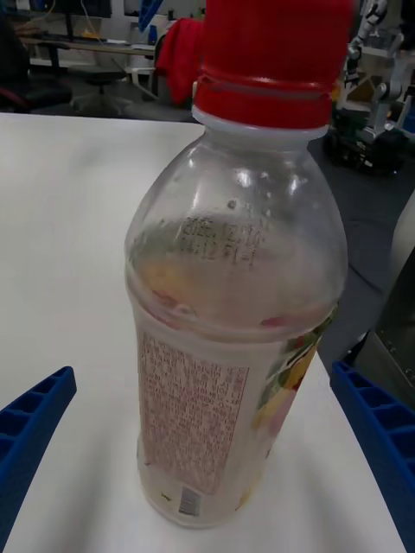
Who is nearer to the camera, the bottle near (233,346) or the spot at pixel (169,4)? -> bottle near (233,346)
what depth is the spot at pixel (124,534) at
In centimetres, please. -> 16.5
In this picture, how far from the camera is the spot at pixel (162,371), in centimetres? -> 10.4
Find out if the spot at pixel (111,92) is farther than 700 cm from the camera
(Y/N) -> N.
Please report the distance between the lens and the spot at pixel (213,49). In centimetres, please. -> 6.7
